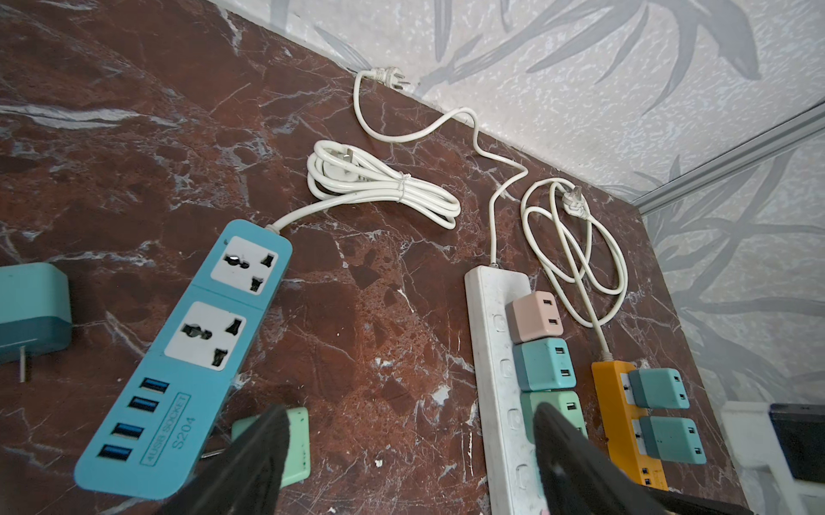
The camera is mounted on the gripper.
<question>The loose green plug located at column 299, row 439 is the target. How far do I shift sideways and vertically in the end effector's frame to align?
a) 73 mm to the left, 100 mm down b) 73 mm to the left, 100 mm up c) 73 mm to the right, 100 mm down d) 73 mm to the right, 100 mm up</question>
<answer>a</answer>
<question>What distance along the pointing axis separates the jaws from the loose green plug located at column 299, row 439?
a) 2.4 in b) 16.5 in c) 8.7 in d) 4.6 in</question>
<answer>a</answer>
